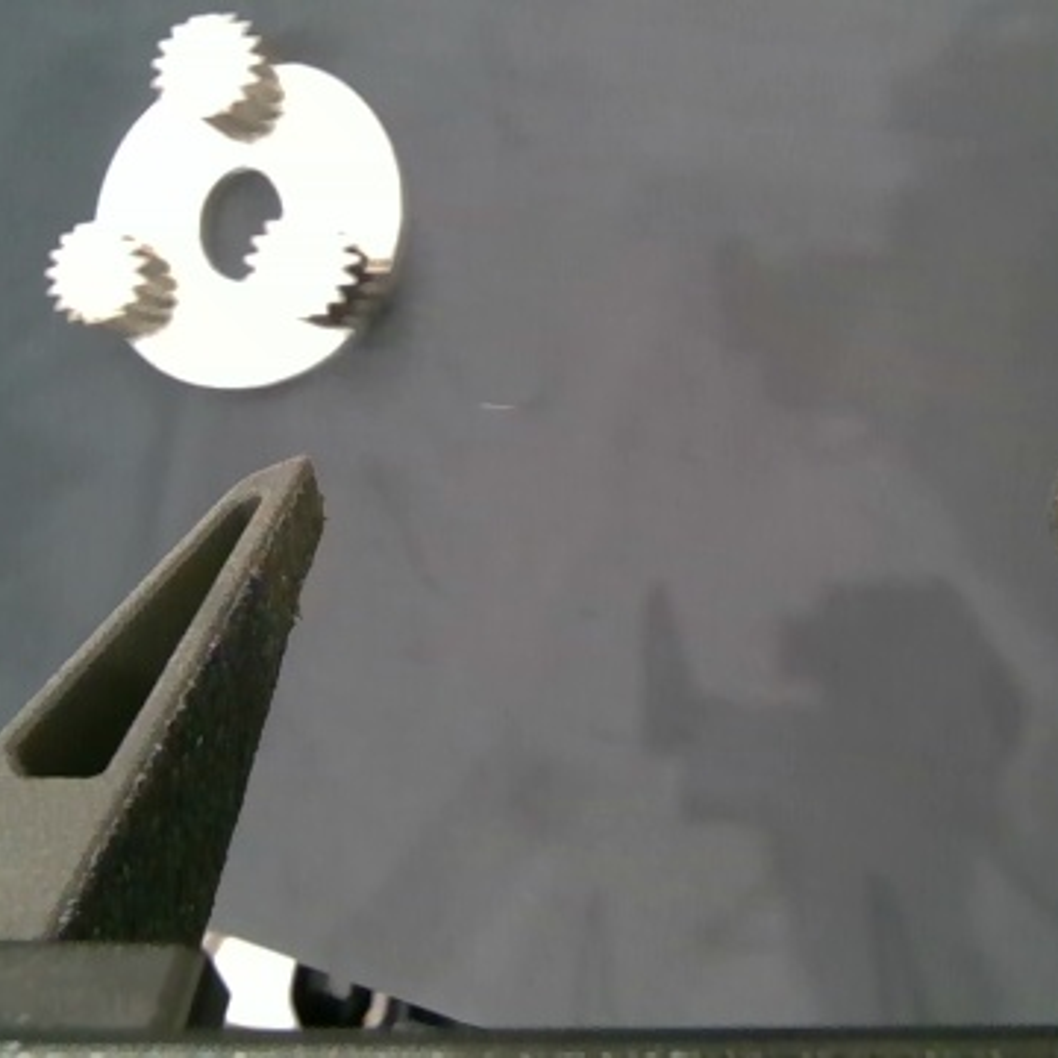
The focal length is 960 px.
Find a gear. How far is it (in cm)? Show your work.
Position in the image: (110, 280)
Opposite edges: (51, 256), (172, 311)
Size in pixels = √((172 - 51)² + (311 - 256)²) = 133 px
Real size ≈ 5.3 cm
Distance = focal length × real size / size in pixels = 960 × 5.3 / 133 = 38.3 cm
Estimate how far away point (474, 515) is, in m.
0.38
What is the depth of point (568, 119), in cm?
37.2
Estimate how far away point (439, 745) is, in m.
0.38
